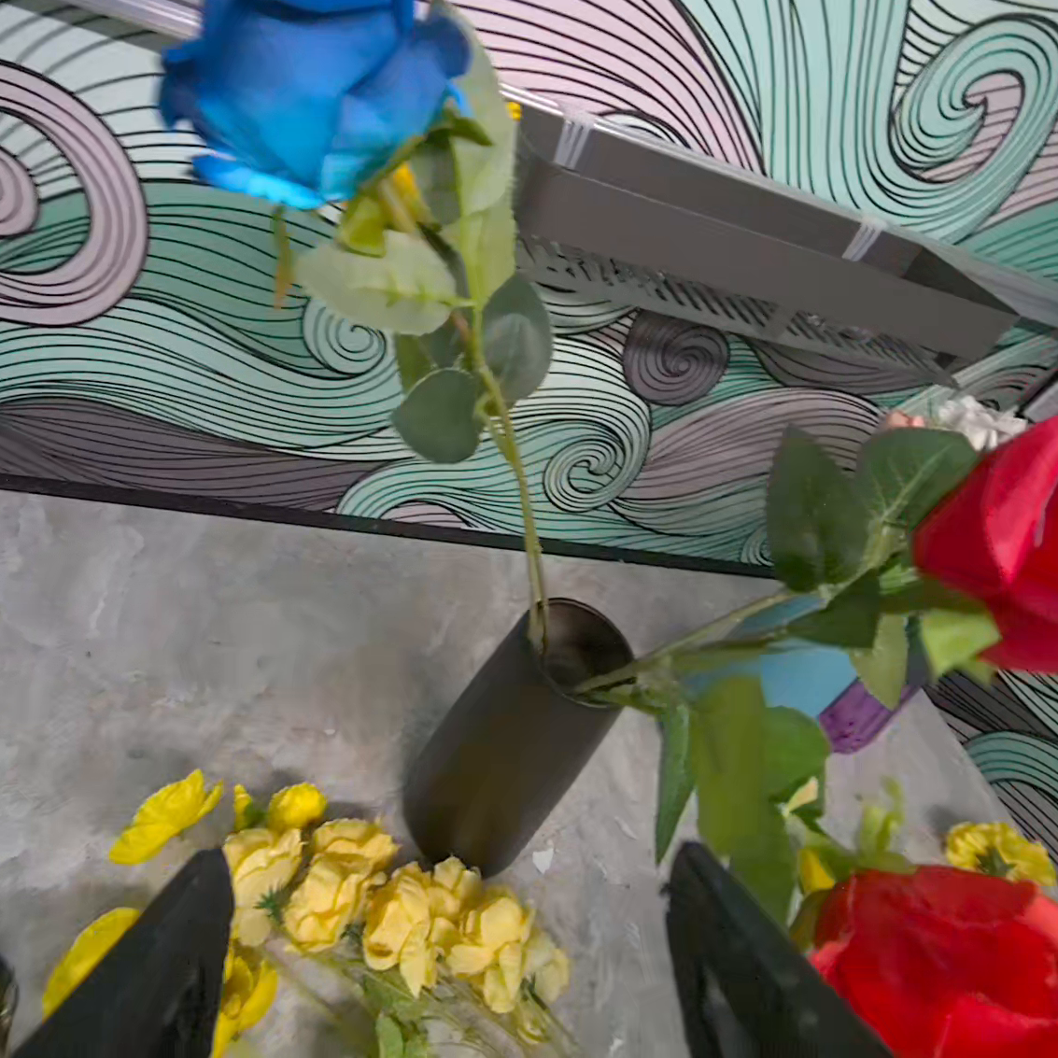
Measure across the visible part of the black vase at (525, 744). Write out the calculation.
Real span ≈ 8.3 cm
Endpoints: (460, 697), (574, 780)
Apparent span = √((574 - 460)² + (780 - 697)²) = 141 px
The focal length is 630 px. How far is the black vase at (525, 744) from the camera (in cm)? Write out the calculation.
Depth = focal length · real span / apparent span = 630 · 8.3 / 141 = 37.1 cm
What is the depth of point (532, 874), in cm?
48.2
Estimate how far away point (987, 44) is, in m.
0.475
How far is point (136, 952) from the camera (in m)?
0.072
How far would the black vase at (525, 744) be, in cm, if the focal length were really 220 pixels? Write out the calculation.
Depth = focal length · real span / apparent span = 220 · 8.3 / 141 = 13.0 cm
